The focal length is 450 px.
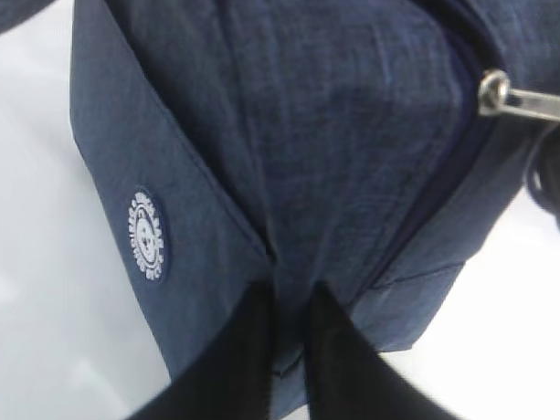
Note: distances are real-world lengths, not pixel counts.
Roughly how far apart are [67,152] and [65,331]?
0.399 ft

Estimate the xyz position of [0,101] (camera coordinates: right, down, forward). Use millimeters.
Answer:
(-196, -76, 316)

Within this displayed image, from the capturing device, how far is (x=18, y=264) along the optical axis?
258 mm

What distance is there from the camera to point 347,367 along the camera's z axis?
3.10 inches

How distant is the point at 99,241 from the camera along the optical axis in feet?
0.891

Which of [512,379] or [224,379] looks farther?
[512,379]

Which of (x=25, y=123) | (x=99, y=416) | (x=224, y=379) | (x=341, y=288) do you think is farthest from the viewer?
(x=25, y=123)

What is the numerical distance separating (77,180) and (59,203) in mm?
19

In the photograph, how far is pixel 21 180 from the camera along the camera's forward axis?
28.6cm

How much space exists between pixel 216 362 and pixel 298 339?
0.120 feet

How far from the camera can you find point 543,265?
1.005 ft

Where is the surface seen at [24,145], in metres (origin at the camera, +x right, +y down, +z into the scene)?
(-0.170, -0.043, 0.300)

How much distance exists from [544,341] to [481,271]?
5.2 centimetres

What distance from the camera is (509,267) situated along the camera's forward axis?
0.302 meters

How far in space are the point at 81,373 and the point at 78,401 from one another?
0.51 inches

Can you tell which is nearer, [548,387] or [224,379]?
[224,379]

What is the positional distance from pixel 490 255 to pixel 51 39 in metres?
0.363

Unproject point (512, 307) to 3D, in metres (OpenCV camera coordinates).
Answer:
(0.146, 0.061, 0.287)

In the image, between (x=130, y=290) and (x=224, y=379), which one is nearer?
(x=224, y=379)

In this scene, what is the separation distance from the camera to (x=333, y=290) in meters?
0.116

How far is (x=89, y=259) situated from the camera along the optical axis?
0.265 meters

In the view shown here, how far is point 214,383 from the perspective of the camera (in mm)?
74

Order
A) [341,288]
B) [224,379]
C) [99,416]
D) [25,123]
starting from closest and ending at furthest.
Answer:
[224,379] → [341,288] → [99,416] → [25,123]
